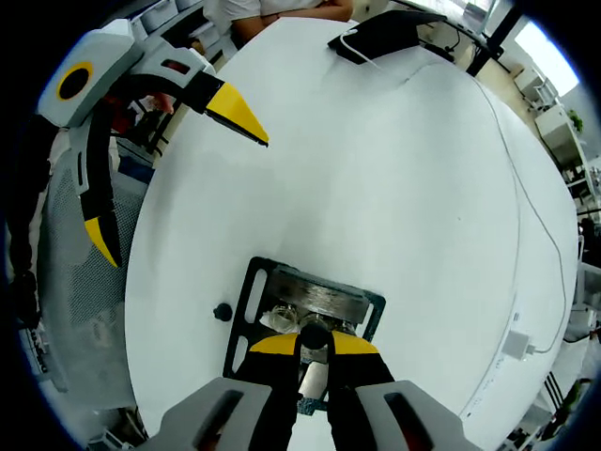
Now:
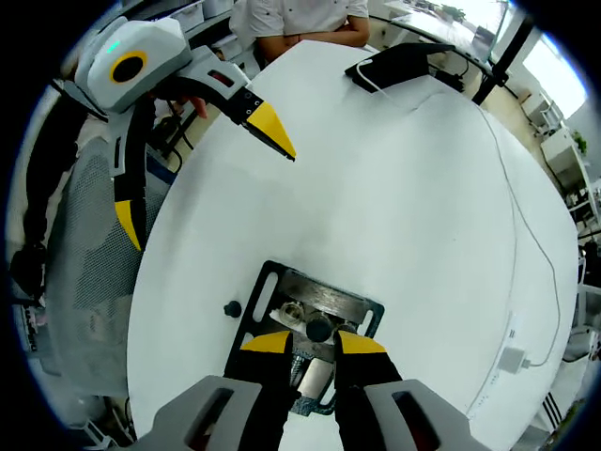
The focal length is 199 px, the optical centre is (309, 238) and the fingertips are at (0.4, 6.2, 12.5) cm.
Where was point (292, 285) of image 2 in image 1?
[281, 286]
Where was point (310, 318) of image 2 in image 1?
[304, 321]
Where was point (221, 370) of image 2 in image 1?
[219, 374]
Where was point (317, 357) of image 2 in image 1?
[316, 361]
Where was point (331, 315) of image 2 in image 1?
[326, 316]
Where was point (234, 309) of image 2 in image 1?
[223, 312]
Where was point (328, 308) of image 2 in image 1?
[323, 309]
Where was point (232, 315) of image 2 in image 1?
[222, 318]
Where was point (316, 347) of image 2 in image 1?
[314, 352]
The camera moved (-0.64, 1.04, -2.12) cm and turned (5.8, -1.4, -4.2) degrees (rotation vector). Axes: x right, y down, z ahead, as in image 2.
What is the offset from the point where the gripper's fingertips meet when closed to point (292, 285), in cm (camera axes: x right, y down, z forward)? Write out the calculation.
Match in image 1: (281, 286)
Lens distortion: small
Without the rotation = (281, 286) rotated by (-5.8, 1.4, 4.2) degrees = (281, 306)
Disparity in y = 306 - 285 = 21 px
Pixels from centre = 306 - 238 = 68 px
Depth = (focal length * move down - pixels from centre * move ahead) / disparity = (199 * 1.04 - 68 * (-2.12)) / 21 = (206.96 - (-144.16)) / 21 = 351.12 / 21 = 16.7 cm
Right of the camera = (x - centre x) * depth / focal length = (292 - 309) * 16.7 / 199 = -1.4 cm
Down from the camera = (y - centre y) * depth / focal length = (285 - 238) * 16.7 / 199 = 3.9 cm
From the fingertips = (right, down, depth) - fingertips = (-1.4, 3.9, 16.7) - (0.4, 6.2, 12.5) = (-1.8, -2.3, 4.2) cm
Would closing now pinch that exact spot? no
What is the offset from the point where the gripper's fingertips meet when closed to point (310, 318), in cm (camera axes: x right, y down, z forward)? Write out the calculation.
Match in image 1: (304, 321)
Lens distortion: small
Without the rotation = (304, 321) rotated by (-5.8, 1.4, 4.2) degrees = (302, 345)
Disparity in y = 345 - 318 = 27 px
Pixels from centre = 345 - 238 = 107 px
Depth = (focal length * move down - pixels from centre * move ahead) / disparity = (199 * 1.04 - 107 * (-2.12)) / 27 = (206.96 - (-226.84)) / 27 = 433.8 / 27 = 16.1 cm
Right of the camera ~ 0.1 cm
Down from the camera ~ 6.8 cm
From the fingertips = (right, down, depth) - fingertips = (0.1, 6.8, 16.1) - (0.4, 6.2, 12.5) = (-0.3, 0.6, 3.6) cm
Would closing now pinch that exact spot? no
